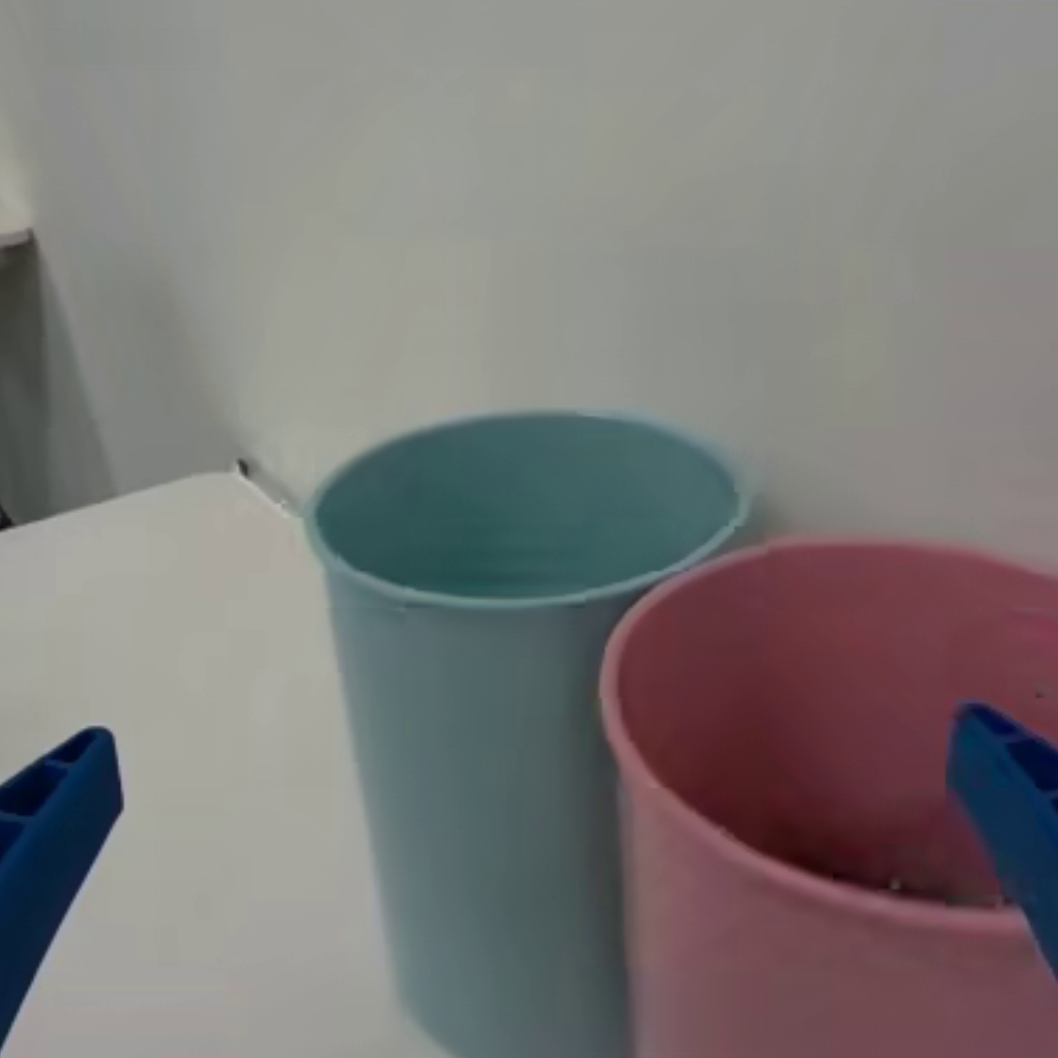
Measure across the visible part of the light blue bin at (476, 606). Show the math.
Physical size ≈ 25.6 cm
Edge pixels: (418, 1020), (547, 415)
Size in the image = √((547 − 418)² + (1020 − 415)²) = 619 px
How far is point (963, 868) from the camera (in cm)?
37.7
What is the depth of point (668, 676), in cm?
34.4
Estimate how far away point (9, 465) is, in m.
2.405
